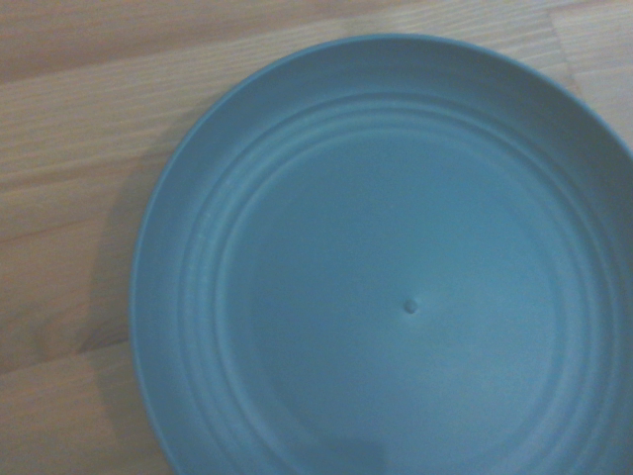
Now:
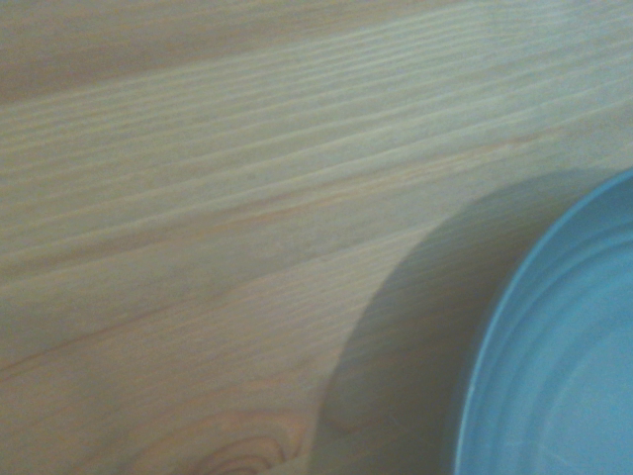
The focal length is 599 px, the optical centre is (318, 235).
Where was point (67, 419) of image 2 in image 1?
[12, 288]
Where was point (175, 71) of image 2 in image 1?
[108, 63]
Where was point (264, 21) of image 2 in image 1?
[176, 30]
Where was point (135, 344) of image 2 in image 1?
[61, 244]
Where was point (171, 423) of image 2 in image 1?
[81, 297]
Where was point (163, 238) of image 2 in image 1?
[88, 175]
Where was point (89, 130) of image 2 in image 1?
[45, 101]
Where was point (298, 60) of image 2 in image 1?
[198, 57]
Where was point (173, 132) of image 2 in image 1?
[102, 104]
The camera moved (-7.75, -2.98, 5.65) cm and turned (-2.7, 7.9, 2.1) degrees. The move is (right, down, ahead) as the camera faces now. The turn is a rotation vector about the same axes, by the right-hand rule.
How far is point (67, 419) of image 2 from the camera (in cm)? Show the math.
In image 1: (12, 288)
Lens distortion: small
Corrected for the turn = (12, 288) rotated by (2.7, -7.9, -2.1) degrees = (-97, 277)
Shift in x = -97 - 67 = -164 px
Pixels from centre = -97 - 318 = -415 px
Depth = (focal length · move right - pixels from centre · move ahead) / shift = (599 · (-7.75) - (-415) · 5.65) / (-164) = (-4642.25 - (-2344.75)) / (-164) = -2297.5 / (-164) = 14.0 cm
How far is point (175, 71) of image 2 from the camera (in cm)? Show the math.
In image 1: (108, 63)
Lens distortion: small
Corrected for the turn = (108, 63) rotated by (2.7, -7.9, -2.1) degrees = (-2, 30)
Shift in x = -2 - 175 = -177 px
Pixels from centre = -2 - 318 = -320 px
Depth = (focal length · move right - pixels from centre · move ahead) / shift = (599 · (-7.75) - (-320) · 5.65) / (-177) = (-4642.25 - (-1808)) / (-177) = -2834.25 / (-177) = 16.0 cm
